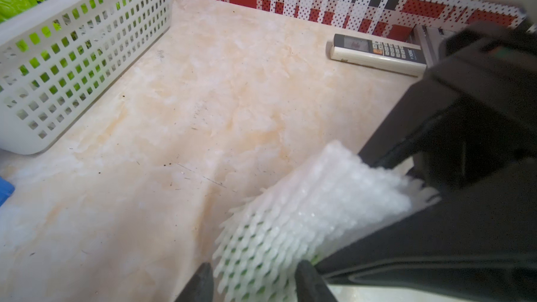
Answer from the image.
Seen from the gripper's frame, the fingertips reach the white lattice basket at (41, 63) by moving 6.9 inches left, 3.1 inches up and 4.7 inches forward.
